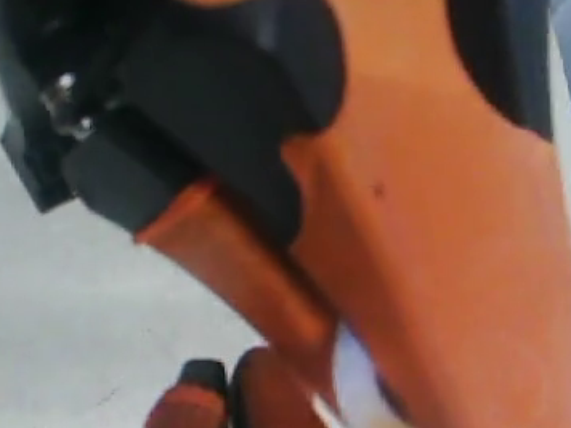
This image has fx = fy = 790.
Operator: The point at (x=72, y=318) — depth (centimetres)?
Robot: 37.2 cm.
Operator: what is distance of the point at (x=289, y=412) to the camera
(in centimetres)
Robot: 9.7 cm.
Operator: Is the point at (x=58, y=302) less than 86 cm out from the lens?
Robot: Yep.
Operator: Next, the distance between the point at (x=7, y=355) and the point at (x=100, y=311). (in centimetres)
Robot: 5.0 cm.
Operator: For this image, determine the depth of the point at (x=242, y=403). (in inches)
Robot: 4.0 in.
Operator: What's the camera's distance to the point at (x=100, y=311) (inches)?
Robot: 15.0 in.
